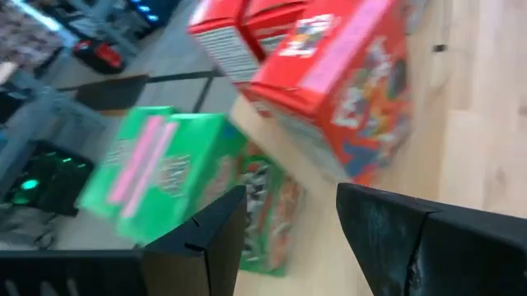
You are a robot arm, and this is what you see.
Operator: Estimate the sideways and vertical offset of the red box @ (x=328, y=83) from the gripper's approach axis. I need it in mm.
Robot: right by 16 mm and up by 43 mm
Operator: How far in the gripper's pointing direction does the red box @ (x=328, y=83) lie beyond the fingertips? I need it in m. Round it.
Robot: about 0.02 m
